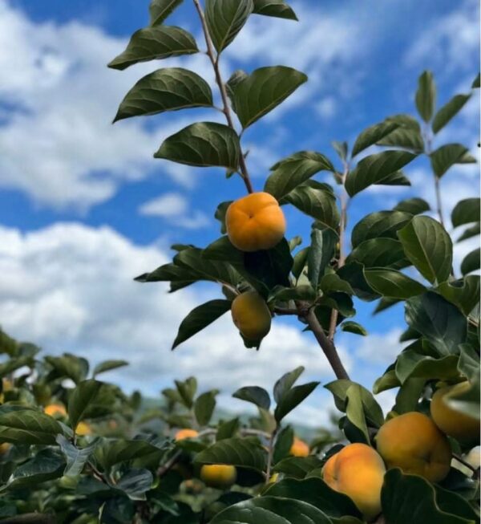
To grasp the yellow-orange fruit at (414,446), what opening width is needed?
A) 30 mm
B) 48 mm
C) 77 mm
C

To grasp the tree branch at (326,345), what opening width is needed? No need to be exact.
15 mm

Now determine: the yellow-orange fruit at (414,446) or the green leaf at (165,93), which is farther from the camera?
A) the yellow-orange fruit
B) the green leaf
B

